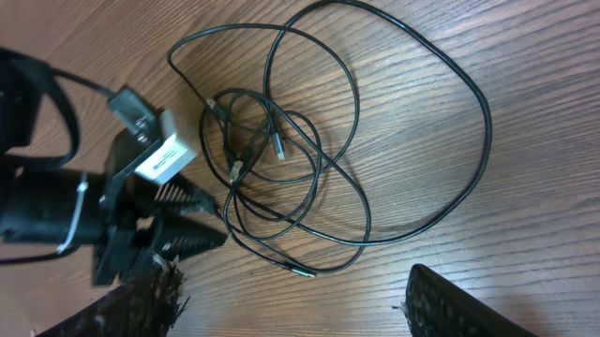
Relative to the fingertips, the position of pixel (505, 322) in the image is lower.
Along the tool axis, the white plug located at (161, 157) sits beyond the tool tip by 12.2 cm.
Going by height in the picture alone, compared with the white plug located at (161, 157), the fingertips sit lower.
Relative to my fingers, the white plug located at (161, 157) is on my left.
